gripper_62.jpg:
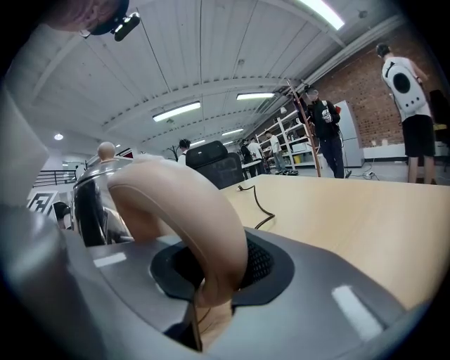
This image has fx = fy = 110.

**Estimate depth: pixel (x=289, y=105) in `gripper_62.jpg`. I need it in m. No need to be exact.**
Maybe 2.7 metres.

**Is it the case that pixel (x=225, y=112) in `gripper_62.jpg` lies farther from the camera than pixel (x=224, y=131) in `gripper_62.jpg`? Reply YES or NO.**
NO

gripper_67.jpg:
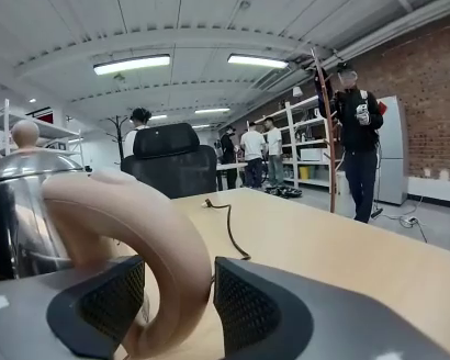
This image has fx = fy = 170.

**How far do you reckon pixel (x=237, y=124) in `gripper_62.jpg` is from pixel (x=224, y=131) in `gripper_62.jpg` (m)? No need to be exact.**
I'd say 0.6 metres.

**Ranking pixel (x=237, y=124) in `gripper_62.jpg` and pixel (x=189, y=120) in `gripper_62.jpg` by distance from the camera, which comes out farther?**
pixel (x=237, y=124) in `gripper_62.jpg`

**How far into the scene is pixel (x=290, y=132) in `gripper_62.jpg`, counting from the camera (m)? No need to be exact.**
Approximately 2.9 metres.

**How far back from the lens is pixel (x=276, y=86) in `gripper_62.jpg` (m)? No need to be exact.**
Looks like 1.9 metres.

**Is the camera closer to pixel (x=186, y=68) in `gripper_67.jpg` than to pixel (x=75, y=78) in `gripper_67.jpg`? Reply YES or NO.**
NO

